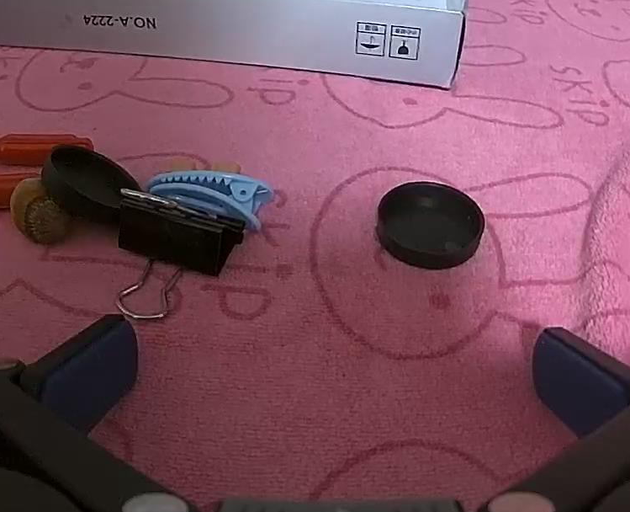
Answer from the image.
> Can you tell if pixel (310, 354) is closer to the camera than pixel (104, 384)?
no
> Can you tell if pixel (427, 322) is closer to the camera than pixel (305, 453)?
no
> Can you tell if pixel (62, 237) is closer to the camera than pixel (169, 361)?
no
